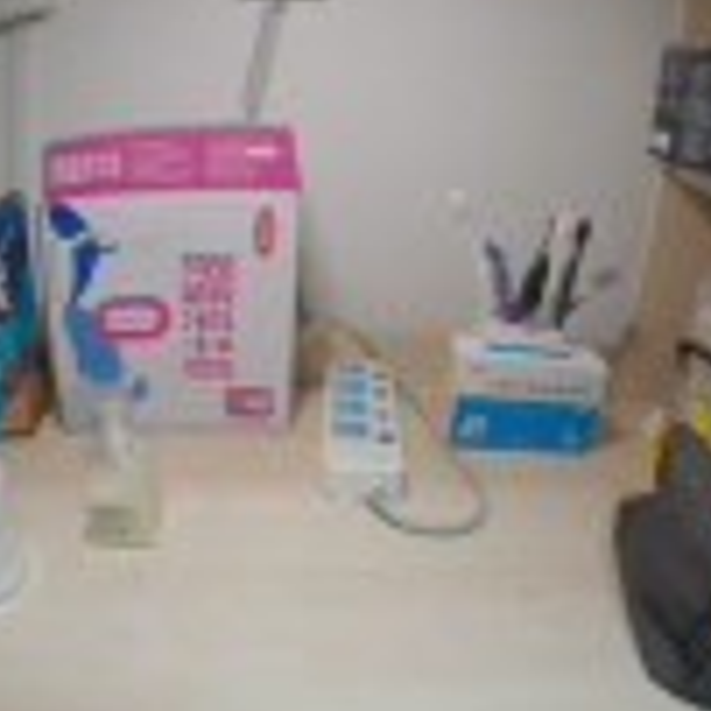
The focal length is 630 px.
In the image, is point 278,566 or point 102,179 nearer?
point 278,566

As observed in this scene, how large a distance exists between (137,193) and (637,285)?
0.548m

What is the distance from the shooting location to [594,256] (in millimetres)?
720

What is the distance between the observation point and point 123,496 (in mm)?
390

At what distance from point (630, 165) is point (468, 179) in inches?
8.06

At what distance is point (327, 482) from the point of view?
47.4 cm

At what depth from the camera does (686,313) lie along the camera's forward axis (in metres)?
0.673

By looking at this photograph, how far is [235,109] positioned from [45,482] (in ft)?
1.388

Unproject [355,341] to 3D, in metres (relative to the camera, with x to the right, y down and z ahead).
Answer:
(0.000, -0.018, 0.740)

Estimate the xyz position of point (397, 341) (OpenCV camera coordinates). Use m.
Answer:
(0.050, -0.018, 0.741)

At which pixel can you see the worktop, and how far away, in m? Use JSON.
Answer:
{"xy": [348, 707], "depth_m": 0.299}

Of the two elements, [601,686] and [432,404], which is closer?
[601,686]

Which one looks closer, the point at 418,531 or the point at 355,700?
the point at 355,700

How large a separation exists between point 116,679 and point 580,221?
20.57 inches

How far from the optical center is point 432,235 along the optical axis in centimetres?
69.9

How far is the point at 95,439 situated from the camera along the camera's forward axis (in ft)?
1.285

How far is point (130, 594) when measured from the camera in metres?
0.365

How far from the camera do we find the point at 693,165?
517 millimetres
